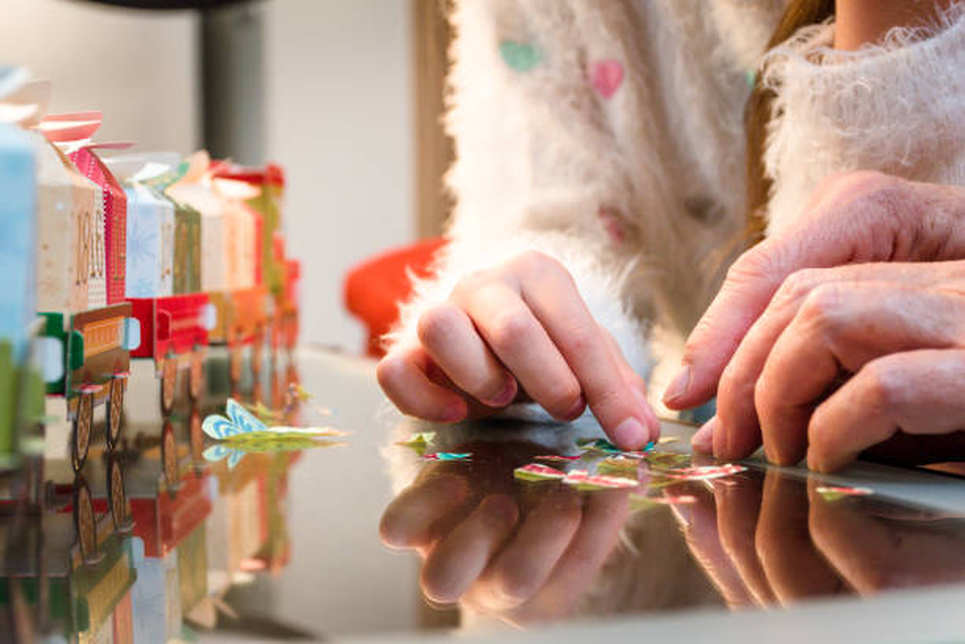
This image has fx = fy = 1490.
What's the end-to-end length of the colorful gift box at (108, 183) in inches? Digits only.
3.3

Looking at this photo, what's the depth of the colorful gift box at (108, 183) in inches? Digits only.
26.5

